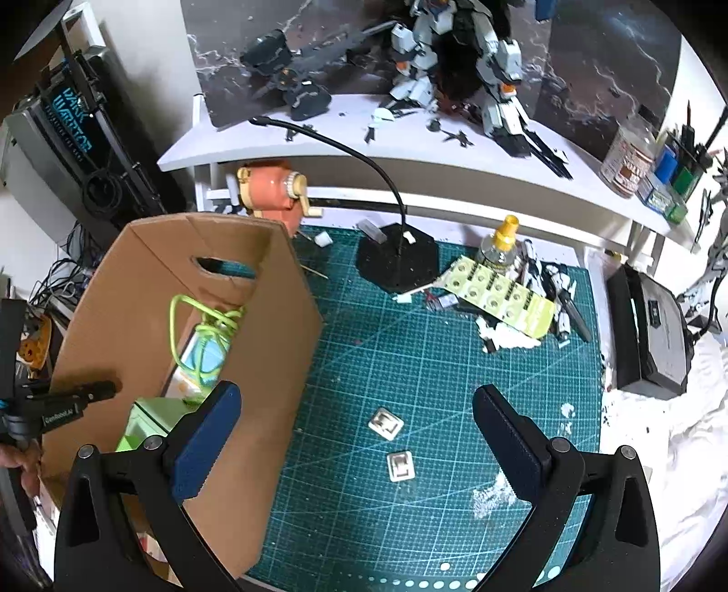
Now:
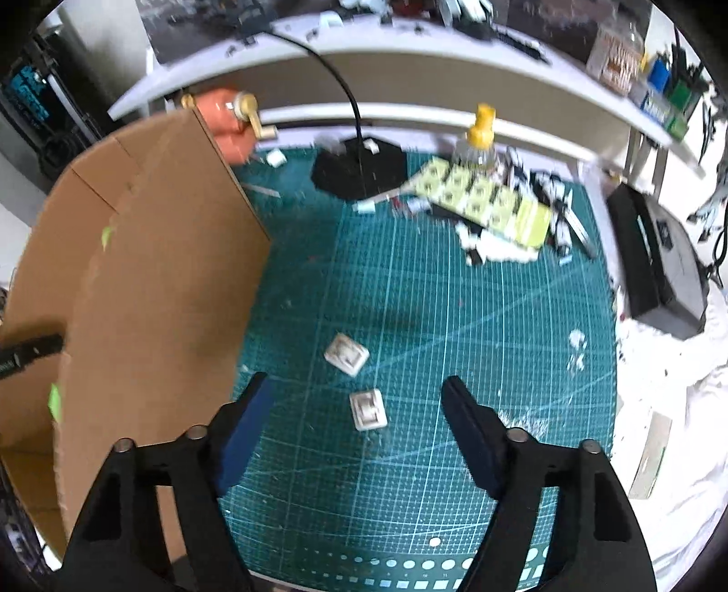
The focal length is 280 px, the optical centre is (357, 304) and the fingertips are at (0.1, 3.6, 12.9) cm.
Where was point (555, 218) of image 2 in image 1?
[559, 308]
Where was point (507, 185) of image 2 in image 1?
[521, 282]
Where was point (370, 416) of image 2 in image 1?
[403, 471]
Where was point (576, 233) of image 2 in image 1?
[576, 320]
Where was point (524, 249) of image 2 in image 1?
[531, 338]
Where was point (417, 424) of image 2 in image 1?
[437, 477]
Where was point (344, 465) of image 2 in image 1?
[379, 507]
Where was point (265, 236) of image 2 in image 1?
[317, 317]
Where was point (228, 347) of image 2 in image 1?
[284, 412]
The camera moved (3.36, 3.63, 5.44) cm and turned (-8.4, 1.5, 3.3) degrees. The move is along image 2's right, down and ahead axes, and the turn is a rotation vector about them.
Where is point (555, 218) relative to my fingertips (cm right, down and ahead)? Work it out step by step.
In image 1: (559, 308)
Lens distortion: too large to triangulate
Depth ≈ 21.4 cm
Right of the camera ≈ 19.3 cm
Down from the camera ≈ -8.3 cm
From the fingertips = (right, down, depth) − fingertips = (19.3, -8.3, 21.4) − (0.1, 3.6, 12.9) = (19.2, -11.9, 8.5) cm
Between the fingers? no
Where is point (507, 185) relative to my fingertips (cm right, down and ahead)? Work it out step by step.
In image 1: (521, 282)
Lens distortion: too large to triangulate
Depth ≈ 23.2 cm
Right of the camera ≈ 14.9 cm
Down from the camera ≈ -11.8 cm
From the fingertips = (right, down, depth) − fingertips = (14.9, -11.8, 23.2) − (0.1, 3.6, 12.9) = (14.8, -15.4, 10.3) cm
Between the fingers? no
